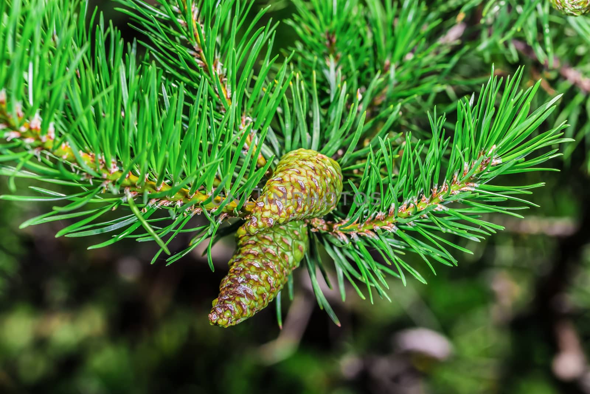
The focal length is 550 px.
Q1. What depth does the camera see the spot at pixel (586, 23) at? [cm] Use a full sentence.
A1. The spot at pixel (586, 23) is at a depth of 20.8 centimetres.

Q2. Is the spot at pixel (243, 266) nearer the camera than the spot at pixel (342, 29) is? Return a boolean.
A2. true

Q3. distance from camera to the green pine cone at pixel (258, 271)? [cm] Use a full sentence.
A3. The distance between the lens and the green pine cone at pixel (258, 271) is 16.4 centimetres.

Q4. What is the depth value of the spot at pixel (302, 171)? [cm] Use a full sentence.
A4. The spot at pixel (302, 171) appears at a camera distance of 16.1 centimetres.

Q5. How far is the spot at pixel (243, 266) located from the green pine cone at pixel (258, 271)? [cm] Use a full sentence.
A5. Measured point to point, the spot at pixel (243, 266) and the green pine cone at pixel (258, 271) are 0.5 centimetres apart.

Q6. Say how far the spot at pixel (342, 29) is from the spot at pixel (302, 171). [cm] Use a full sentence.
A6. The spot at pixel (342, 29) and the spot at pixel (302, 171) sit about 7.8 centimetres from each other.

